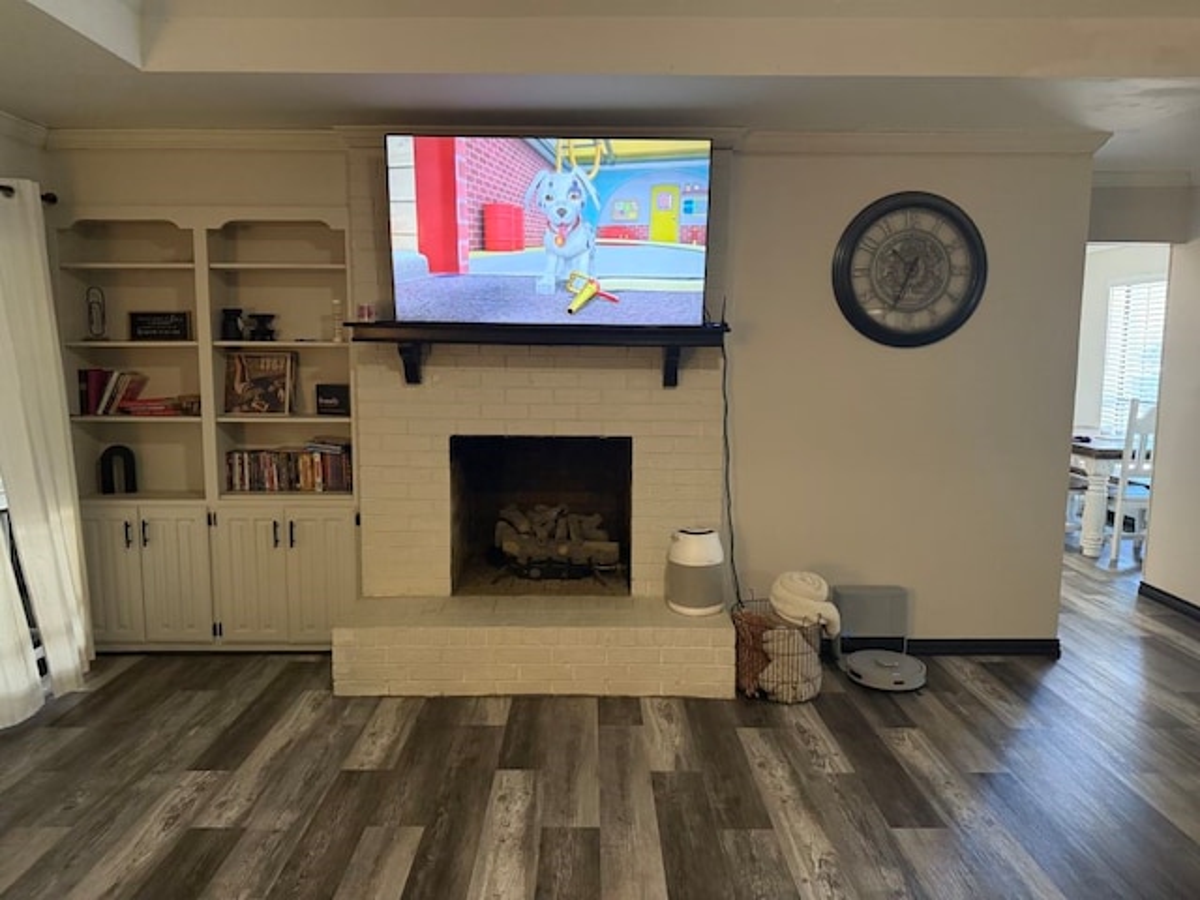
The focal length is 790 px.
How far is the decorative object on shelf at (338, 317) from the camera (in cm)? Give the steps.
Endpoints: (336, 298), (338, 342)
Physical span ≈ 21.1 cm
Apparent span = √((338 - 336)² + (342 - 298)²) = 44 px
Distance from the camera = focal length × physical span / apparent span = 790 × 21.1 / 44 = 378.8 cm
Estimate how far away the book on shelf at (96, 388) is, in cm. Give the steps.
Endpoints: (94, 368), (94, 414)
Physical span ≈ 21.9 cm
Apparent span = 414 - 368 = 46 px
Distance from the camera = focal length × physical span / apparent span = 790 × 21.9 / 46 = 376.1 cm
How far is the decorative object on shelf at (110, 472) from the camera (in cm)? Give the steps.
Endpoints: (114, 444), (114, 494)
Physical span ≈ 24.0 cm
Apparent span = 494 - 444 = 50 px
Distance from the camera = focal length × physical span / apparent span = 790 × 24.0 / 50 = 379.2 cm
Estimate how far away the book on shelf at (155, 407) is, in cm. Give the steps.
Endpoints: (118, 408), (182, 407)
Physical span ≈ 30.3 cm
Apparent span = √((182 - 118)² + (408 - 407)²) = 64 px
Distance from the camera = focal length × physical span / apparent span = 790 × 30.3 / 64 = 374.0 cm
